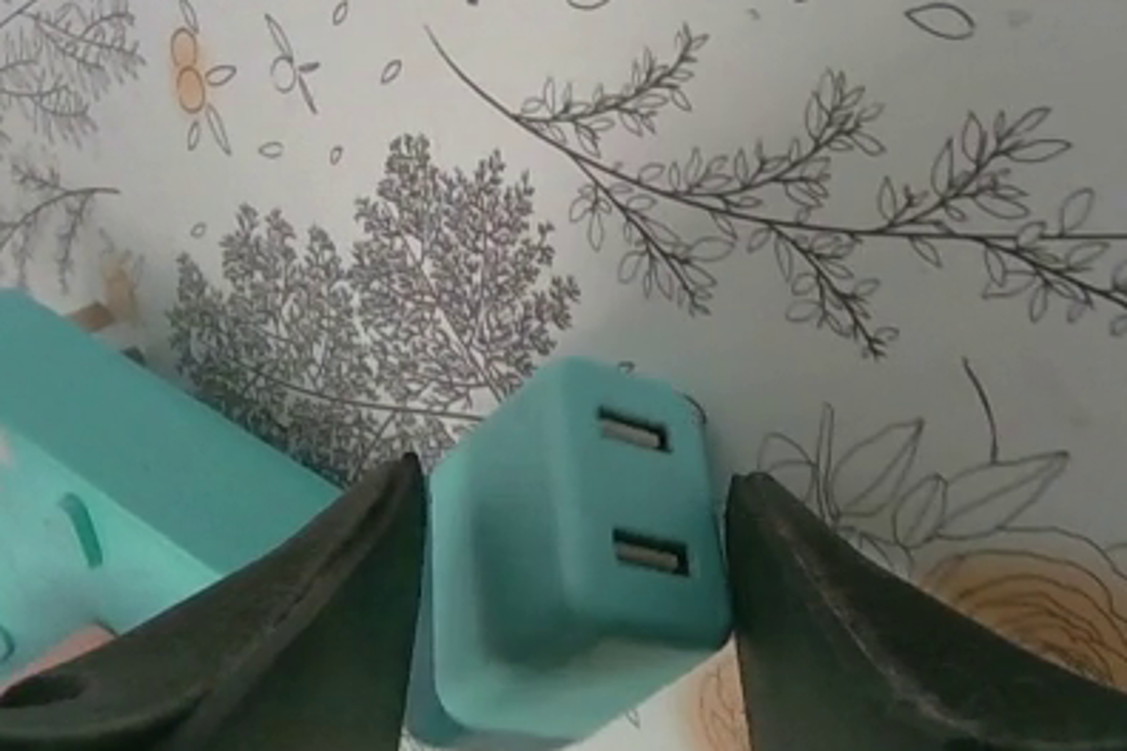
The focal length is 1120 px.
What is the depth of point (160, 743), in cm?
6.2
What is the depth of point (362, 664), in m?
0.110
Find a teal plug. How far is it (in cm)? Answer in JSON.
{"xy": [576, 556], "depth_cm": 13.0}
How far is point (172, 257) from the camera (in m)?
0.242
